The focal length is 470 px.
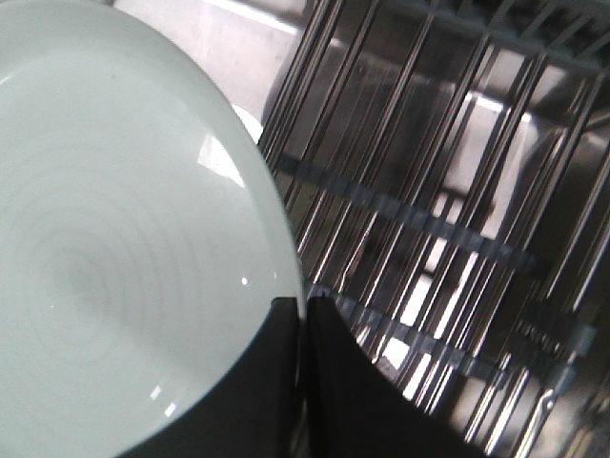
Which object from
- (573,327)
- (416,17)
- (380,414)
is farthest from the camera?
(416,17)

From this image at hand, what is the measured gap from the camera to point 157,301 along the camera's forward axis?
151 mm

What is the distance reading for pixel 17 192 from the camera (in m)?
0.16

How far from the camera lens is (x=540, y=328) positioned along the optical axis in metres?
0.24

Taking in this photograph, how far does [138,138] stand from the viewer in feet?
0.49

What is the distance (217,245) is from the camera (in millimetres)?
143

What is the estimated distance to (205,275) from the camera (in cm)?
14.5

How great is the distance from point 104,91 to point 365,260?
176 mm

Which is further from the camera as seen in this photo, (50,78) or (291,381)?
(50,78)

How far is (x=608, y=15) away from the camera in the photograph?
0.734 ft

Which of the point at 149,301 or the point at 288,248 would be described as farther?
the point at 149,301

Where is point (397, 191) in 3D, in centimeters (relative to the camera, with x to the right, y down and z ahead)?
(5.5, -1.4, 28.1)

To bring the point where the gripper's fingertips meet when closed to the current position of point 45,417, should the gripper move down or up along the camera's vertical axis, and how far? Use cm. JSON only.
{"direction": "down", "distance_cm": 4.0}

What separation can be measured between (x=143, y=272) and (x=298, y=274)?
2.16 inches

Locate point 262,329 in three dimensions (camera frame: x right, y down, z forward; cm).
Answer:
(-0.9, 2.4, 9.8)

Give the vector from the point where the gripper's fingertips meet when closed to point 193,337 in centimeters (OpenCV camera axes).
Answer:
(-3.4, 0.8, 2.7)

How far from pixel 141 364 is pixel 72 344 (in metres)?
0.03

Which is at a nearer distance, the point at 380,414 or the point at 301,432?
the point at 380,414

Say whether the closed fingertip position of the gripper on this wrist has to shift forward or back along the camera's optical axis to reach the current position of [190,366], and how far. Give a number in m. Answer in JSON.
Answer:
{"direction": "forward", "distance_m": 0.028}

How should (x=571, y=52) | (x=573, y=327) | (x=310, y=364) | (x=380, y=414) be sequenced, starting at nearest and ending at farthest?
(x=380, y=414) → (x=310, y=364) → (x=573, y=327) → (x=571, y=52)

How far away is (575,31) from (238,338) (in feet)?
0.75

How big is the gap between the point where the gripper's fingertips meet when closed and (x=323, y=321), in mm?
20

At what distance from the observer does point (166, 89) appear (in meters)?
0.14

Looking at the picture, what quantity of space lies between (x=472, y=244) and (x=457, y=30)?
124 millimetres

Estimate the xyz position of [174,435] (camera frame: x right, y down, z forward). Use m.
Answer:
(-0.017, 0.029, 0.062)

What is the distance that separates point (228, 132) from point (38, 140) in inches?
2.85

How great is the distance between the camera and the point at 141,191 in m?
0.15
